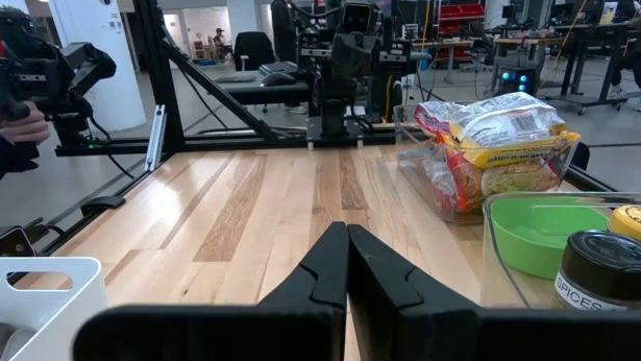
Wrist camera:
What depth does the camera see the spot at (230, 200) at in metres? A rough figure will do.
0.5 metres.
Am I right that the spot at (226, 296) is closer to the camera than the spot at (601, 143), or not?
Yes.
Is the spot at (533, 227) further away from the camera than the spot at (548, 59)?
No.
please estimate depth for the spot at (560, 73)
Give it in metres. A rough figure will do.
4.9 metres.
